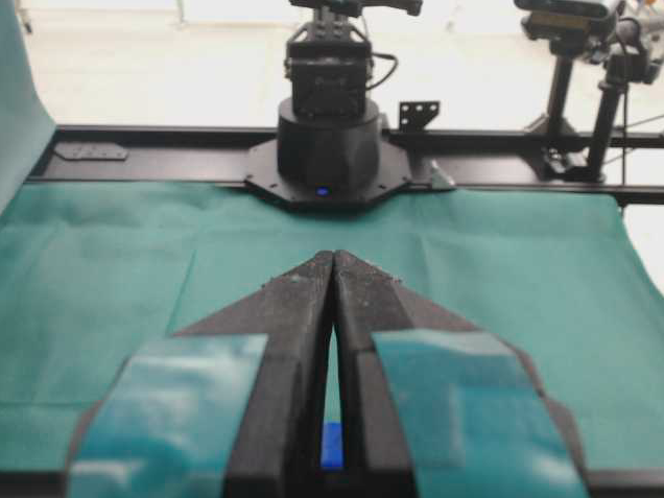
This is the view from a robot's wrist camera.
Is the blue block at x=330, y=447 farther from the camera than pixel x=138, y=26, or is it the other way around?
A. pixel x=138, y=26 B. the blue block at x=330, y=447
A. pixel x=138, y=26
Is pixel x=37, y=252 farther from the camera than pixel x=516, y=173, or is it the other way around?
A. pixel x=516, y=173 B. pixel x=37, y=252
A. pixel x=516, y=173
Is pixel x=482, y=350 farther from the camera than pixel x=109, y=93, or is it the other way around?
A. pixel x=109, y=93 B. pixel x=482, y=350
A. pixel x=109, y=93
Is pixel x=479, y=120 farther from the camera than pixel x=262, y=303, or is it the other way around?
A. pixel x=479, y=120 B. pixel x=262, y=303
A. pixel x=479, y=120
